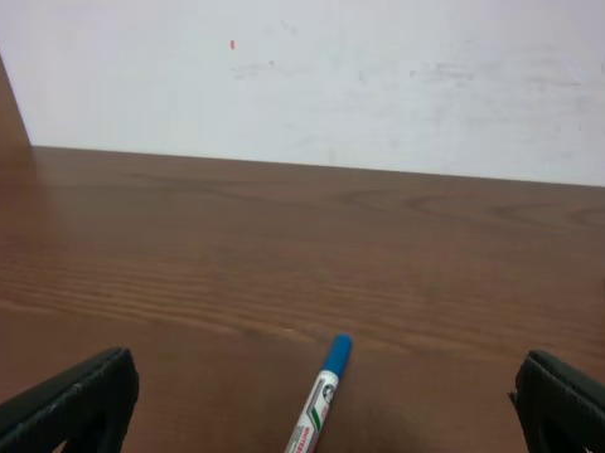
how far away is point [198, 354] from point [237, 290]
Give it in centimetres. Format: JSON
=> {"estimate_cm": 7.8}
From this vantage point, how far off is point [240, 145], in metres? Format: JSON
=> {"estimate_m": 0.633}
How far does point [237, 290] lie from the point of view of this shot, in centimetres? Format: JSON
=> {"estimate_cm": 37.9}
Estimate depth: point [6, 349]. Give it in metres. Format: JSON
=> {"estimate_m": 0.321}
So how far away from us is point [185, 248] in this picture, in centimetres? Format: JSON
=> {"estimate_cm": 44.0}
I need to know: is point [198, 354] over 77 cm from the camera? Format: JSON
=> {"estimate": false}
